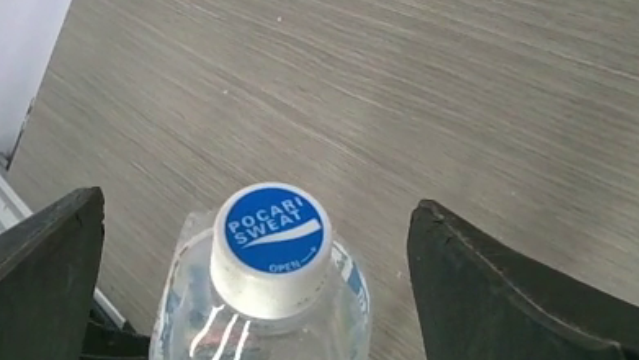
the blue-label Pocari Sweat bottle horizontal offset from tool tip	right 0.3 centimeters
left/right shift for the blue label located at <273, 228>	right 0.5 centimeters
